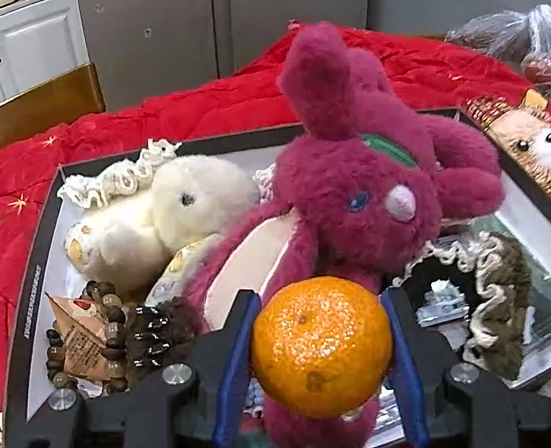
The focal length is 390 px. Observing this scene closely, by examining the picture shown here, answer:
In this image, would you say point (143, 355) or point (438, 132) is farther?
point (438, 132)

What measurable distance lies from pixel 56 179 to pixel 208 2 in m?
0.960

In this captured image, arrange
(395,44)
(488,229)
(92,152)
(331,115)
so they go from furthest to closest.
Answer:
(395,44) > (92,152) > (488,229) > (331,115)

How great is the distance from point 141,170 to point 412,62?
1.134 feet

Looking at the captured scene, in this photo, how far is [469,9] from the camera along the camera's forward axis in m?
0.800

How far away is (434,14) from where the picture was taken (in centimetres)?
92.3

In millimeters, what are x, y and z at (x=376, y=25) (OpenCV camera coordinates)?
(334, -677, 1187)

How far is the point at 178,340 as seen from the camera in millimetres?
145

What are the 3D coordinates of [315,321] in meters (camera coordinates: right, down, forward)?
(0.010, 0.024, 0.096)

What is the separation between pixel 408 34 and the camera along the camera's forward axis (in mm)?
1058

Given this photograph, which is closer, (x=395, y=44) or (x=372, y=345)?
(x=372, y=345)

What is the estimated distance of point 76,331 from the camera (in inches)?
6.23

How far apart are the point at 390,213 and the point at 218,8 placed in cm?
106.9

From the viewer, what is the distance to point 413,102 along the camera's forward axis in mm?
352

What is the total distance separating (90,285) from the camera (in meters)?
0.180

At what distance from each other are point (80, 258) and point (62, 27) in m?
1.469

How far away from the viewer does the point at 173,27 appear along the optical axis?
1007 mm
